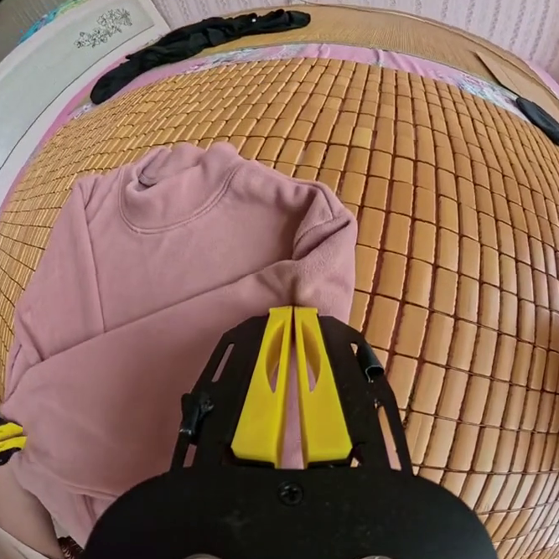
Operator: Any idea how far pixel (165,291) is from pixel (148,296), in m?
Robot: 0.019 meters.
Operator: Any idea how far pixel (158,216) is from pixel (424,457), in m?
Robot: 0.314 meters.
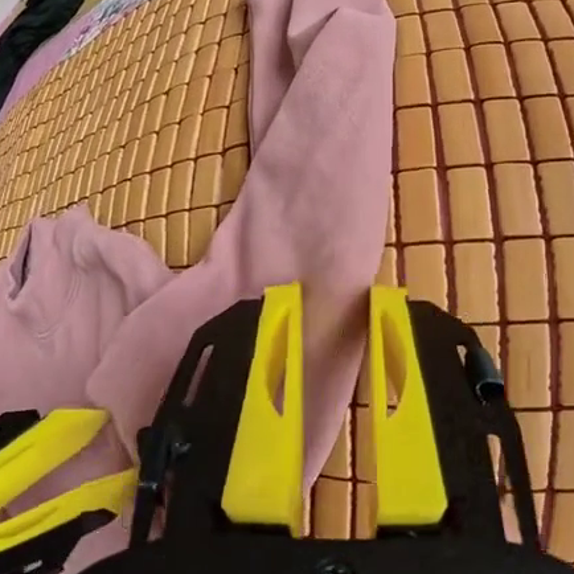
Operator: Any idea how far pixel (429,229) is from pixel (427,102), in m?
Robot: 0.075 meters.
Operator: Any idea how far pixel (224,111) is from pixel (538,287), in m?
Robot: 0.233 meters.
